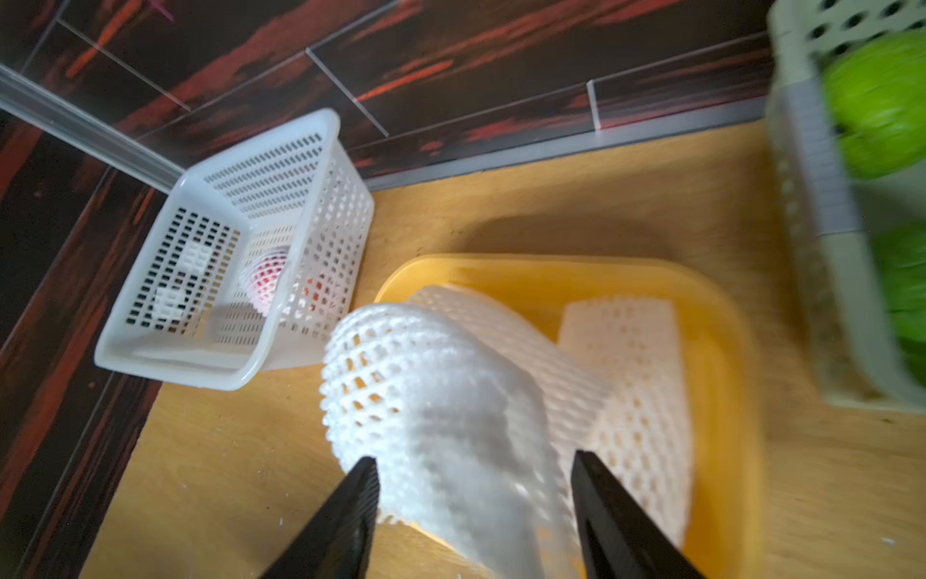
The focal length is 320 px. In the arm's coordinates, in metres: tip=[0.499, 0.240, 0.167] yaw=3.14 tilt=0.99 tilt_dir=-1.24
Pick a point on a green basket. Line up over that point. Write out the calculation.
Green basket: at (815, 29)
Going straight down, the gripper lands at: (572, 462)
Error right in the image ~ 0.182 m
Error up in the image ~ 0.218 m
Image right, in the arm's axes = (cos(yaw), sin(yaw)) = (cos(3.14), sin(3.14)) = (-1.000, 0.002)
Image up, in the arm's axes = (-sin(yaw), cos(yaw)) = (-0.002, -1.000)
Move = error right * image right + error up * image up = 0.182 * (-1.000, 0.002) + 0.218 * (-0.002, -1.000) = (-0.182, -0.218) m
New position = tip + move = (0.499, 0.240) + (-0.182, -0.218) = (0.317, 0.022) m
Distance to move = sqrt((-0.182)**2 + (-0.218)**2) = 0.284 m
Lined up before the move (within 0.02 m)? 0.284 >= 0.02, so no
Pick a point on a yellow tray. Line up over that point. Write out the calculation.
Yellow tray: at (738, 535)
Going straight down, the gripper lands at: (572, 462)
Error right in the image ~ 0.076 m
Error up in the image ~ -0.025 m
Image right, in the arm's axes = (cos(yaw), sin(yaw)) = (cos(3.14), sin(3.14)) = (-1.000, 0.002)
Image up, in the arm's axes = (-sin(yaw), cos(yaw)) = (-0.002, -1.000)
Move = error right * image right + error up * image up = 0.076 * (-1.000, 0.002) + (-0.025) * (-0.002, -1.000) = (-0.076, 0.025) m
New position = tip + move = (0.499, 0.240) + (-0.076, 0.025) = (0.423, 0.265) m
Distance to move = sqrt((-0.076)**2 + 0.025**2) = 0.080 m
Lined up before the move (within 0.02 m)? 0.080 >= 0.02, so no
